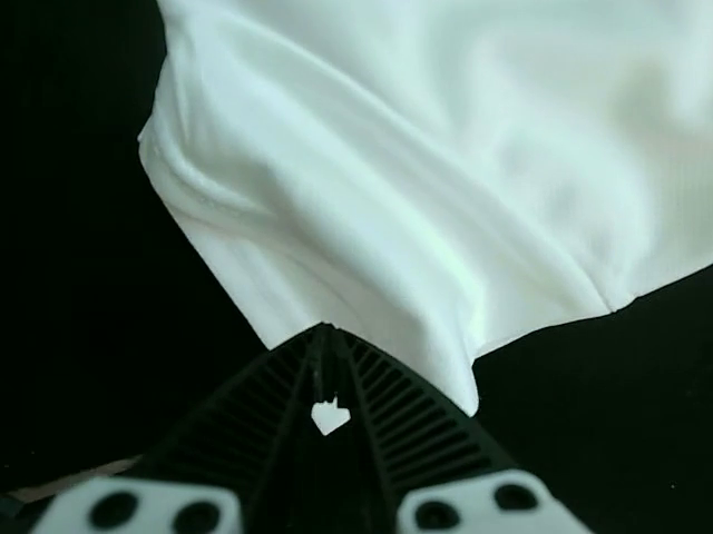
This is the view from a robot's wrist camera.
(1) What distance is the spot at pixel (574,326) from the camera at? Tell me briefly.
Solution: Around 6.8 inches.
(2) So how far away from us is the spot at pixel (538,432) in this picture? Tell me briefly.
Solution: Close to 7.3 inches.
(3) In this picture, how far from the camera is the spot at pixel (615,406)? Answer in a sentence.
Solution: It's about 7.1 inches away.
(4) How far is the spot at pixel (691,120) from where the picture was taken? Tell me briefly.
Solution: About 6.0 inches from the camera.
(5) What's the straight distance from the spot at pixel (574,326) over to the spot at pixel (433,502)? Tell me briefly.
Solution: 4.6 inches or so.
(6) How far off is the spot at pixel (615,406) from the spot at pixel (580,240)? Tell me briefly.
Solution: Close to 2.5 inches.
